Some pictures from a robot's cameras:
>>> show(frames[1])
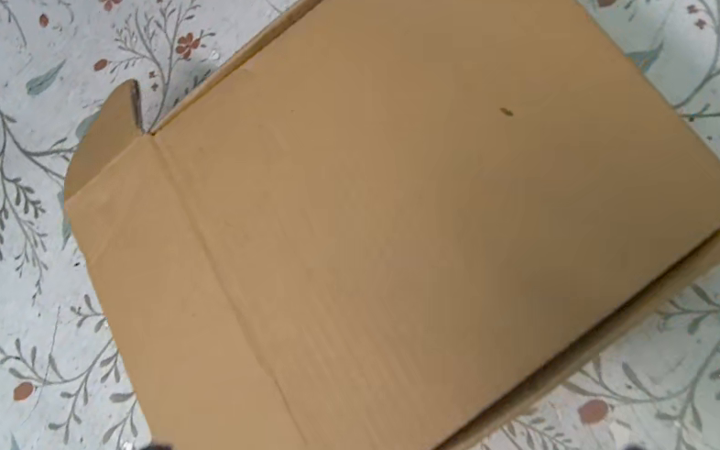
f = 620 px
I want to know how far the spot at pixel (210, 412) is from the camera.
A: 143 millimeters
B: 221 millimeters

B

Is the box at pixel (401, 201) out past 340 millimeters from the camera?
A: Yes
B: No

B

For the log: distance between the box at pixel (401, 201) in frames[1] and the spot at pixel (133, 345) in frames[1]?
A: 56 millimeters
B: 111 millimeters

B

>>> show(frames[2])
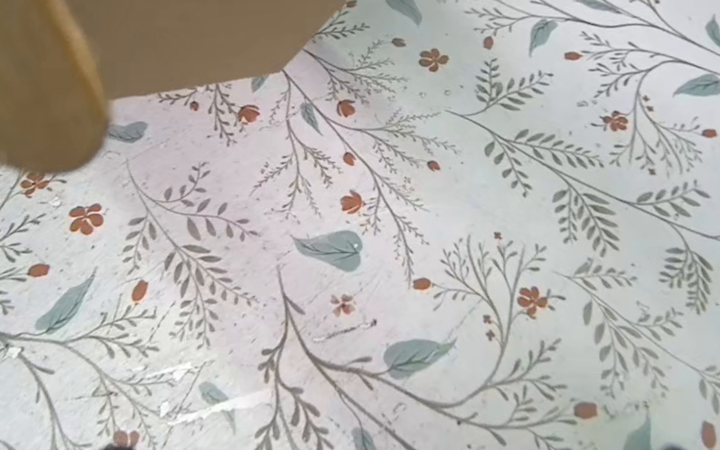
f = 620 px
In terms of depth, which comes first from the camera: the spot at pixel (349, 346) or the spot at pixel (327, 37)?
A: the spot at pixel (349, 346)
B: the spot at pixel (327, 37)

A

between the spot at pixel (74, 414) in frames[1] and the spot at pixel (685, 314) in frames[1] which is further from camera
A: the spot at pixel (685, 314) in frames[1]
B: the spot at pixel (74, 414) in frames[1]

B

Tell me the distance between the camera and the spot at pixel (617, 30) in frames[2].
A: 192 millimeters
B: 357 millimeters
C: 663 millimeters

B

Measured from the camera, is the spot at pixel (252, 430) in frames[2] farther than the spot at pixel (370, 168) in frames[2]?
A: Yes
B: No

B

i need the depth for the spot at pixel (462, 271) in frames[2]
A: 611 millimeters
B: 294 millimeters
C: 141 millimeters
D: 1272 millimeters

B

